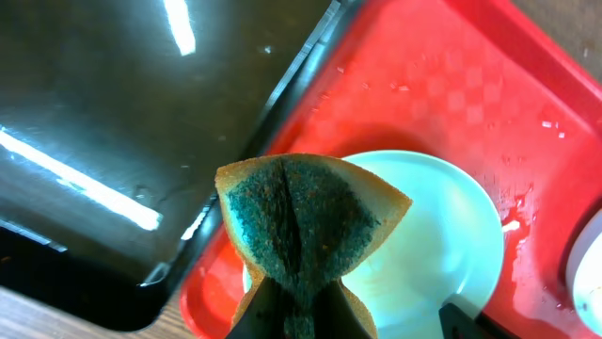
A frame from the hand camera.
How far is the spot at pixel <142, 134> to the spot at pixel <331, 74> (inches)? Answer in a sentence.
The spot at pixel <331, 74> lies at a distance from the spot at pixel <142, 134> of about 4.9 inches.
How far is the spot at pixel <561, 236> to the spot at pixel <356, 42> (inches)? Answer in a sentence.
The spot at pixel <356, 42> lies at a distance from the spot at pixel <561, 236> of about 8.8 inches.
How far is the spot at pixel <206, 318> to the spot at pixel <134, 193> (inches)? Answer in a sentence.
The spot at pixel <134, 193> lies at a distance from the spot at pixel <206, 318> of about 4.4 inches.
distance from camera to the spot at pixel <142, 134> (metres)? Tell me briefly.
The depth of the spot at pixel <142, 134> is 0.190 metres.
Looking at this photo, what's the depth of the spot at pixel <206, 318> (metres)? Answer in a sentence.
From the lens, the spot at pixel <206, 318> is about 0.236 metres away.
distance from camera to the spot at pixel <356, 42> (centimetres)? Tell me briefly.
The depth of the spot at pixel <356, 42> is 18.2 centimetres.
